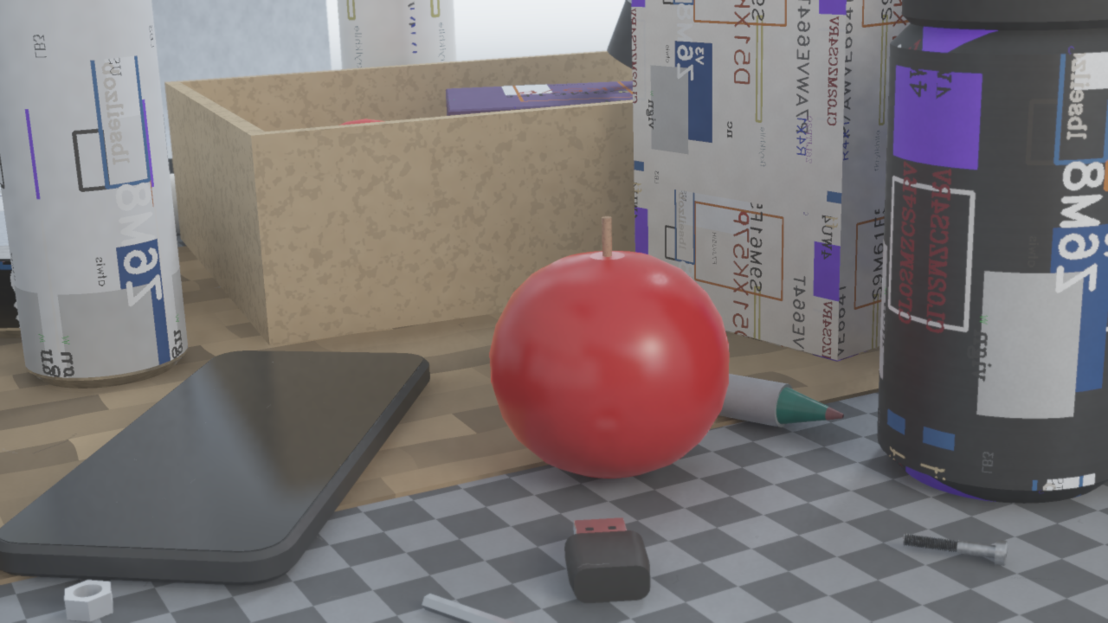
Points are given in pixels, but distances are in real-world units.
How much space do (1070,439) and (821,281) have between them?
13.0 cm

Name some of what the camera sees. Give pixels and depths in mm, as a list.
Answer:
- bolt [961,547]: 321 mm
- phone [220,472]: 363 mm

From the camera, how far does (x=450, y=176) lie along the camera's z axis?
51.1 centimetres

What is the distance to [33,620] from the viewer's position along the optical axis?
1.009 ft

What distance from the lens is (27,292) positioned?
17.79 inches

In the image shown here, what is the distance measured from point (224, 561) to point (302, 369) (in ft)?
0.440

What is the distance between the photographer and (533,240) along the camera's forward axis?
530 millimetres

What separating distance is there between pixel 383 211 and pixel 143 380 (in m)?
0.103

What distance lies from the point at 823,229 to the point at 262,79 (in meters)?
0.322

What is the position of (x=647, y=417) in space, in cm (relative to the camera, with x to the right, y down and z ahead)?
(2.3, 2.6, 34.4)

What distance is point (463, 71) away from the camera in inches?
27.83

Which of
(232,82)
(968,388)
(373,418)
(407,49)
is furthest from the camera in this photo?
(407,49)

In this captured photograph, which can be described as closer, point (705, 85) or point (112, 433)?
point (112, 433)

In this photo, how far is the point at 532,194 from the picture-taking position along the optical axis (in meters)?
0.526

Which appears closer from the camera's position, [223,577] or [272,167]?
[223,577]

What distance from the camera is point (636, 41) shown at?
503mm

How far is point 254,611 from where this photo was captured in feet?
1.013

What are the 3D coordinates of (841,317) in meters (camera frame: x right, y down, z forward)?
(0.094, 0.002, 0.458)
